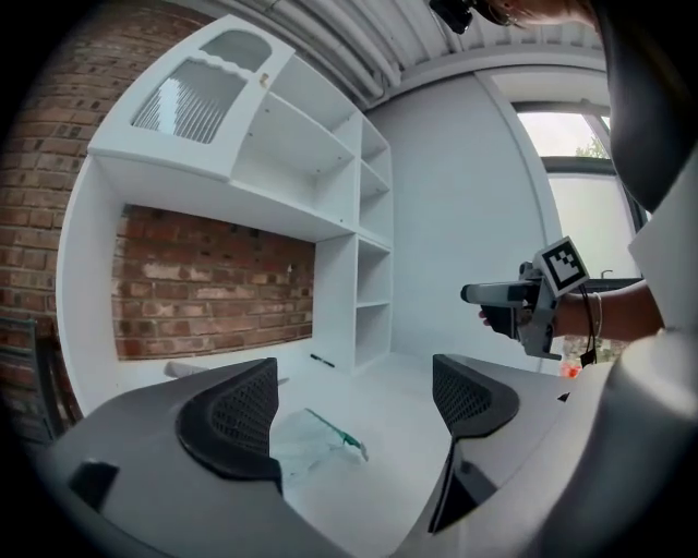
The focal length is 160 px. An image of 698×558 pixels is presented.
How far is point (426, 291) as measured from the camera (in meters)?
0.80

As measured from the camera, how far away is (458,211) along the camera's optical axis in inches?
28.80

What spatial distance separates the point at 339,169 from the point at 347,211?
0.22 m

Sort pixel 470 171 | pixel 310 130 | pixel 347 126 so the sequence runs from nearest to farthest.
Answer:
1. pixel 310 130
2. pixel 347 126
3. pixel 470 171

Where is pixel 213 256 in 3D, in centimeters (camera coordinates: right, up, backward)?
(-48.3, 7.1, -46.3)

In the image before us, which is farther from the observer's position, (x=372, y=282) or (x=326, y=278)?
(x=372, y=282)

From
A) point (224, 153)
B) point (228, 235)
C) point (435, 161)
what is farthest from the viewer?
point (435, 161)

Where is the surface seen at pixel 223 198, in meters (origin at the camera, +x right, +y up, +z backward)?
(-0.305, 0.183, -0.303)

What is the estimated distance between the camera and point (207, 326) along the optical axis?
44.1cm

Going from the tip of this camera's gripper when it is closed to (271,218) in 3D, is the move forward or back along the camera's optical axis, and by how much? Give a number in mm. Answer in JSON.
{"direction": "forward", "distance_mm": 329}

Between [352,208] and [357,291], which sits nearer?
[352,208]

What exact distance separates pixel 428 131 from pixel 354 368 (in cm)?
143.1

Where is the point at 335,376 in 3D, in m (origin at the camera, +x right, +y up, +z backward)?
(-0.066, -0.346, -0.521)

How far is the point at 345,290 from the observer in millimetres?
586

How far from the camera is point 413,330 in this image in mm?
812

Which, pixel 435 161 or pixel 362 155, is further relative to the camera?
pixel 362 155

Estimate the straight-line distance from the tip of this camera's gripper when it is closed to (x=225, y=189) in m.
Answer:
0.40

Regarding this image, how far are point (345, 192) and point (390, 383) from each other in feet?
2.32

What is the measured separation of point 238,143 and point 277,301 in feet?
1.88

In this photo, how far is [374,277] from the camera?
823 mm

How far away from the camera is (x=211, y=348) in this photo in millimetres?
441

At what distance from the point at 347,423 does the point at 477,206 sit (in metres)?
1.00

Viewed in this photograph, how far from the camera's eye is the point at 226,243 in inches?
19.56

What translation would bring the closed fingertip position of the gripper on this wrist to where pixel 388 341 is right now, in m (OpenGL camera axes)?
(0.157, -0.257, -0.645)

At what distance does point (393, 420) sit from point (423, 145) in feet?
4.45

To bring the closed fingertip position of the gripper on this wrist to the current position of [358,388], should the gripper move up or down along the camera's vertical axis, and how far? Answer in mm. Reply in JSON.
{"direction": "down", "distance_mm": 291}

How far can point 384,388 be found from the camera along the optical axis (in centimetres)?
45.7
